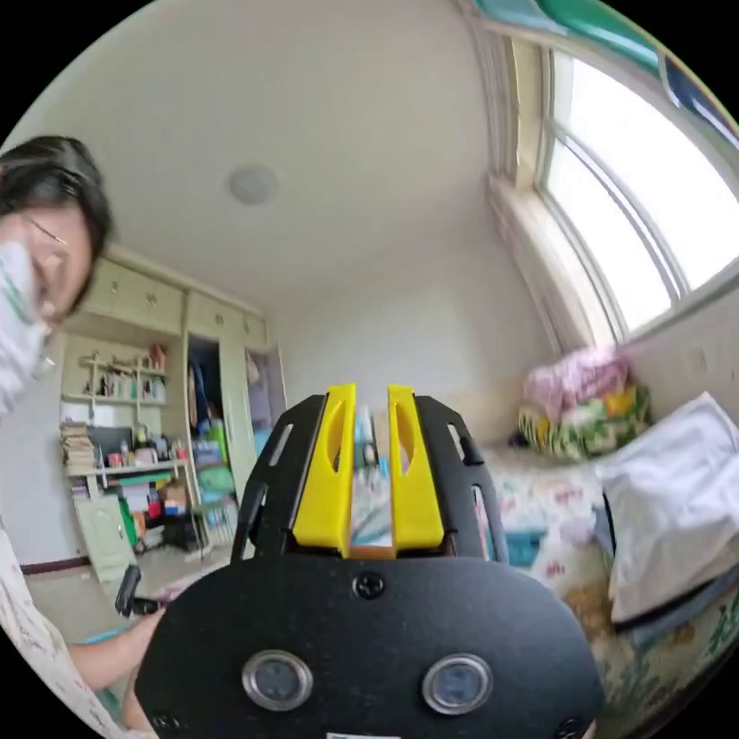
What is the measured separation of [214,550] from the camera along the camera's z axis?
2556 millimetres

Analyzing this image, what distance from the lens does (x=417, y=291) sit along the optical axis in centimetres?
412.6

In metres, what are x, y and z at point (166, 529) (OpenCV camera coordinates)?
(-2.964, 2.216, 2.419)

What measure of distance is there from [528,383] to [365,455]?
2.524 metres

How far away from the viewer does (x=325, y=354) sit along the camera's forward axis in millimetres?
4540

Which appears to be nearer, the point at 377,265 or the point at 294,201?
the point at 294,201

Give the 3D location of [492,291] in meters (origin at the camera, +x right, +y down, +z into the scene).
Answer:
(1.947, -1.276, 3.653)

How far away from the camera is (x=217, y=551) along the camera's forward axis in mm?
2551

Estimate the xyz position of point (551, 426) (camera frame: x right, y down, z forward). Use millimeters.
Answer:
(1638, 476, 1872)

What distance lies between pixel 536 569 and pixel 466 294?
151.40 inches

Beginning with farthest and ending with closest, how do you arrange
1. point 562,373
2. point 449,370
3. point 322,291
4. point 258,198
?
point 322,291 → point 449,370 → point 258,198 → point 562,373

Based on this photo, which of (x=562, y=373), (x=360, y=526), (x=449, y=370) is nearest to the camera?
(x=360, y=526)

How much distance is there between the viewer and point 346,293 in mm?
4646

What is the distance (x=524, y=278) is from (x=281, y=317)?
4601mm

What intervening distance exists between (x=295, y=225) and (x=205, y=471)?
394.3 cm

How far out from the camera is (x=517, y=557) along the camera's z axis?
720 mm

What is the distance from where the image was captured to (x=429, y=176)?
2.776 meters

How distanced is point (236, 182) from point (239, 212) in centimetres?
48.5

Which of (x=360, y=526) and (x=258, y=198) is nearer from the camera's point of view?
(x=360, y=526)

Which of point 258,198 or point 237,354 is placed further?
point 237,354

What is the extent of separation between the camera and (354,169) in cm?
255.7

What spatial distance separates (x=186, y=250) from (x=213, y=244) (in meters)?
0.438

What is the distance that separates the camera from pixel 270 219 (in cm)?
300.4
